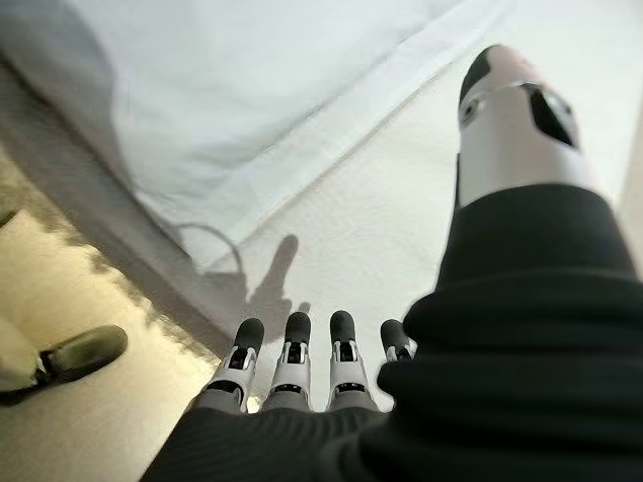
Between pixel 515,36 and pixel 370,340, the nearer to the camera turns out to be pixel 370,340.
The distance between the lens and pixel 316,342 is 37.7 centimeters.
The segment joining pixel 11,387 and pixel 370,340 has a length of 57.7 centimeters.
The distance separating pixel 316,342 and pixel 515,36 is roughly 50.4 centimeters.
Pixel 11,387 appears at a camera distance of 48.2 centimeters.
